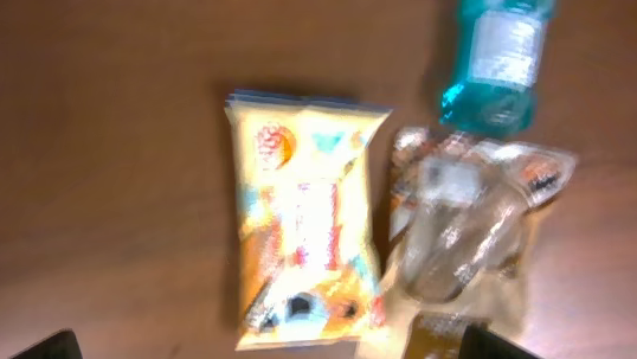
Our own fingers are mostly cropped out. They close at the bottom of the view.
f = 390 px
How far must the end effector move forward until its tips are level with the packet at (302,136)? Answer in cm.
~24 centimeters
Is the gripper's aim off the packet at (302,136) by no more than 4 centimeters?
Yes
